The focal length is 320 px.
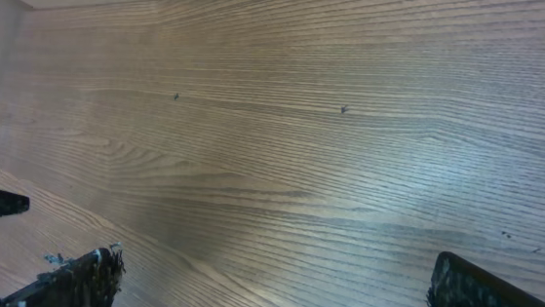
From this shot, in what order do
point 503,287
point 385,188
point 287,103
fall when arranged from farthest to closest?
point 287,103, point 385,188, point 503,287

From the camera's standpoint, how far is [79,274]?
0.253 feet

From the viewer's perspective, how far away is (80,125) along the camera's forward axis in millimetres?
590

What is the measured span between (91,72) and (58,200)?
0.244 m

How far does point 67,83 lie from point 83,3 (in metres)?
0.171

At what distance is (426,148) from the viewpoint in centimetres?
30.6

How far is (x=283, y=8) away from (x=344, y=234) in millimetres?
297

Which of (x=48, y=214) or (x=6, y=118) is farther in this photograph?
(x=6, y=118)

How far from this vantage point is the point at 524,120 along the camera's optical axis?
0.272 m

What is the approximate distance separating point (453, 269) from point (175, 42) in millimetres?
513

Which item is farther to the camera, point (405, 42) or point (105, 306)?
point (405, 42)

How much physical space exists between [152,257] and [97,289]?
40.3 centimetres

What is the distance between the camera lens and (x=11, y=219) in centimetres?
64.7

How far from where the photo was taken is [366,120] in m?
0.339

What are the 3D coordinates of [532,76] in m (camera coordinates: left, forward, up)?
(-0.233, 0.274, 0.069)

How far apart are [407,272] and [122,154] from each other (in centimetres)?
44.7

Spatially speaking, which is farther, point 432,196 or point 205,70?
point 205,70

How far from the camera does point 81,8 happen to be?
2.180 ft

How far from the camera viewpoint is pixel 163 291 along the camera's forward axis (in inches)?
16.94

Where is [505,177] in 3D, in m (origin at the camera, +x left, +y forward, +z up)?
(-0.205, 0.272, -0.021)

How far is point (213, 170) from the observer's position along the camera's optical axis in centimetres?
42.6

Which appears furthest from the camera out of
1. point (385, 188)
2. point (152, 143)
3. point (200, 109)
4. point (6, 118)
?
point (6, 118)

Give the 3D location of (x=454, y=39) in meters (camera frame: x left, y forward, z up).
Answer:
(-0.183, 0.310, 0.115)
